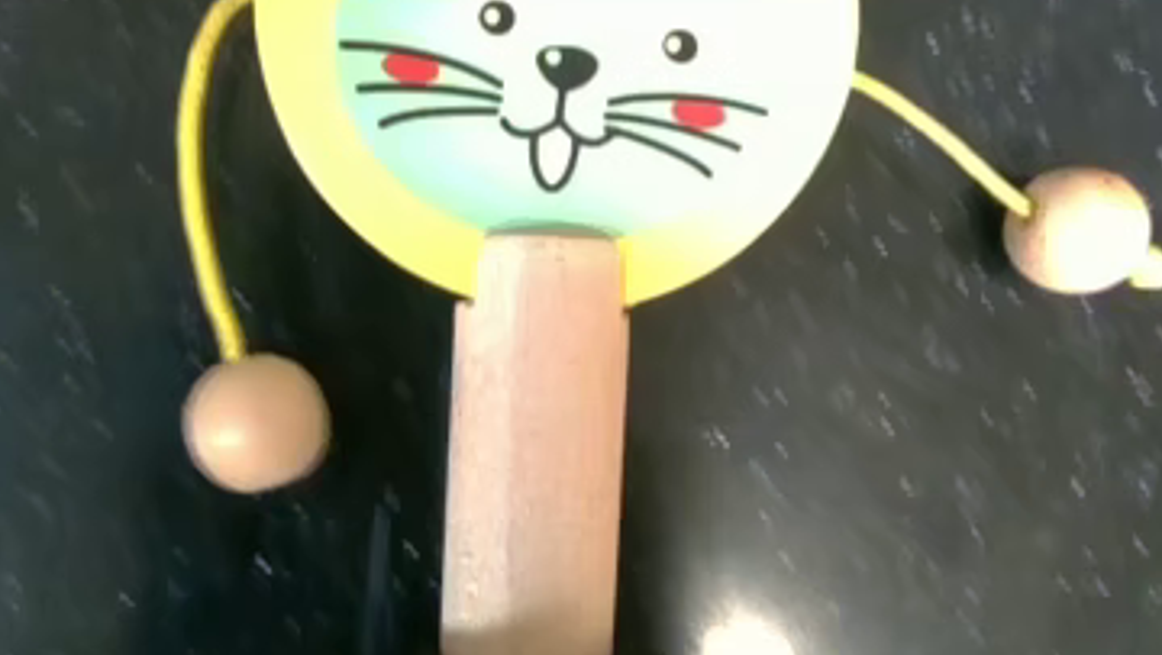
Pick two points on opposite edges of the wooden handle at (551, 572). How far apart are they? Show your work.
True size ≈ 1.4 cm
Edges: (442, 567), (613, 575)
Size in the image = √((613 - 442)² + (575 - 567)²) = 171 px
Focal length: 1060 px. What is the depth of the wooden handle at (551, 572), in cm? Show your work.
Distance from the camera = focal length × true size / size in the image = 1060 × 1.4 / 171 = 8.7 cm
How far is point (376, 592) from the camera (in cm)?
9.8
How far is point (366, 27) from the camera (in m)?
0.080
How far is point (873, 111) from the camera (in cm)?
10.1
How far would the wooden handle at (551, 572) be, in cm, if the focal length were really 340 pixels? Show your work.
Distance from the camera = focal length × true size / size in the image = 340 × 1.4 / 171 = 2.8 cm
